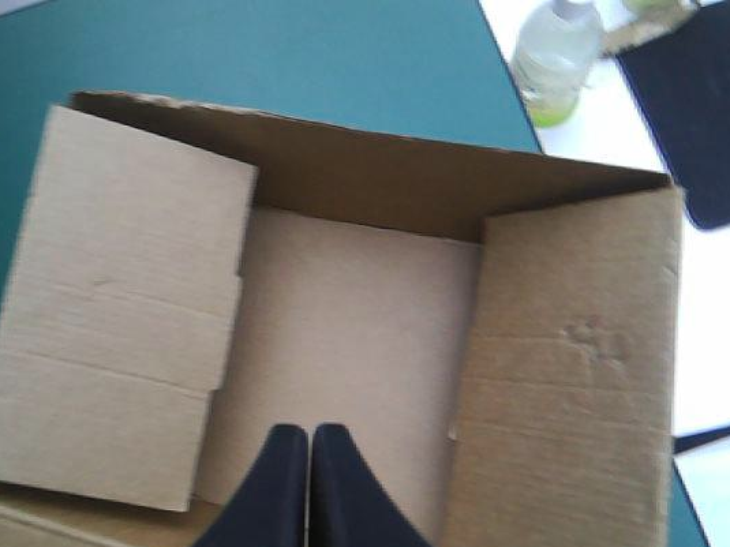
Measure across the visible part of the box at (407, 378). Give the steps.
Actual span ≈ 27.8 cm
Edge pixels: (3, 315), (669, 419)
Apparent span = √((669 - 3)² + (419 - 315)²) = 674 px
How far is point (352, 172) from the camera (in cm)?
35.0
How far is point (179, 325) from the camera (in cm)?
30.7
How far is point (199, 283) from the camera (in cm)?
31.3
